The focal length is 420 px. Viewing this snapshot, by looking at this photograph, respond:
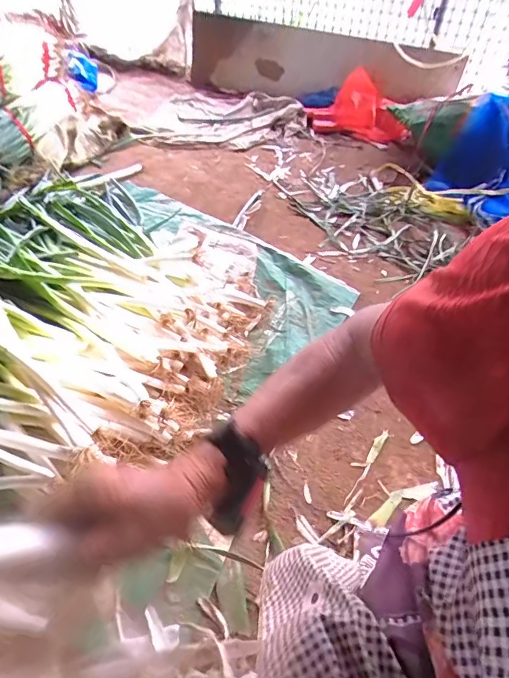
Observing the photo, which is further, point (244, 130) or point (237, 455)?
point (244, 130)

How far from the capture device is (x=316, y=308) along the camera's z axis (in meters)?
1.125

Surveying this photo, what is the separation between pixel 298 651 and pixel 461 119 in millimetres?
1439

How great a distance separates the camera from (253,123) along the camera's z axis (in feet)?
5.533

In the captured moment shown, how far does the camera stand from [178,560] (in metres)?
0.723

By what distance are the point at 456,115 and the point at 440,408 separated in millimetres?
1326

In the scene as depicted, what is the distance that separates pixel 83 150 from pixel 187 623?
1.663m

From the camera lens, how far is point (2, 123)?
1490mm

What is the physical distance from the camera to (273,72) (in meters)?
1.859

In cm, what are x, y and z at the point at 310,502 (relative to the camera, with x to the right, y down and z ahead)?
(11.0, 32.0, 81.1)

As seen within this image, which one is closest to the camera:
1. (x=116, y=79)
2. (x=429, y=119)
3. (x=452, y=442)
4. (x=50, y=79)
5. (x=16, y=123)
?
(x=452, y=442)

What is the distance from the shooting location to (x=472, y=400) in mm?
261

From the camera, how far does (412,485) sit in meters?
0.829

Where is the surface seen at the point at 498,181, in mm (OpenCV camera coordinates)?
(734, -474, 1255)

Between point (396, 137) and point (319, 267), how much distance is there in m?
0.667

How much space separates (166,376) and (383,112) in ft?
4.134

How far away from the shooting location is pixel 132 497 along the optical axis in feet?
0.960

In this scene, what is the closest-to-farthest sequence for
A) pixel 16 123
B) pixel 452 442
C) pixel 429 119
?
pixel 452 442, pixel 429 119, pixel 16 123

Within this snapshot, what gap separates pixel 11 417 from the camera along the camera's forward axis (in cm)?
71.7

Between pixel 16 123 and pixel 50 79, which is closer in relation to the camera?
pixel 16 123

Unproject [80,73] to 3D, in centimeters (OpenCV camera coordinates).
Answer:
(-80.3, -122.6, 191.9)

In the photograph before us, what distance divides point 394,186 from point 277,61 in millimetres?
875

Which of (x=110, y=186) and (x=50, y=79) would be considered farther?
(x=50, y=79)
